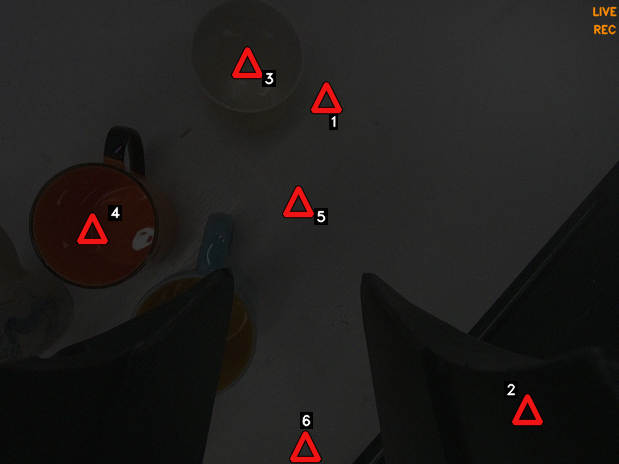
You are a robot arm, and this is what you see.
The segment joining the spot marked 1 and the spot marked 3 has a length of 8 centimetres.
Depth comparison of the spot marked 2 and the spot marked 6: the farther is the spot marked 6.
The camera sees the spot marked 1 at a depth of 37 centimetres.
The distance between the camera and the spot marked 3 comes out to 34 centimetres.
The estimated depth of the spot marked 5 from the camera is 37 centimetres.
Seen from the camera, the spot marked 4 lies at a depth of 34 centimetres.
